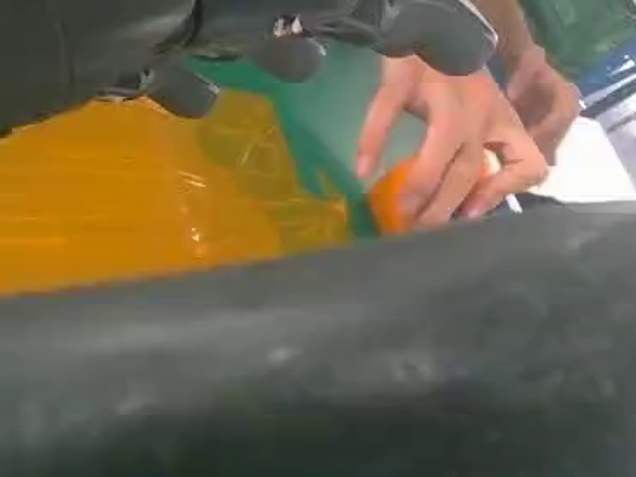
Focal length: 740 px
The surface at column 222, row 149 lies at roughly 14.9 in from the camera.
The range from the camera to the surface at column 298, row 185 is 16.3 in.
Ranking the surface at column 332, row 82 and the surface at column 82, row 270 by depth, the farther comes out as the surface at column 332, row 82.
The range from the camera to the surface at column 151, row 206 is 12.7 in.
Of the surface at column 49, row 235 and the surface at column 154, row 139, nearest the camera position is the surface at column 49, row 235.
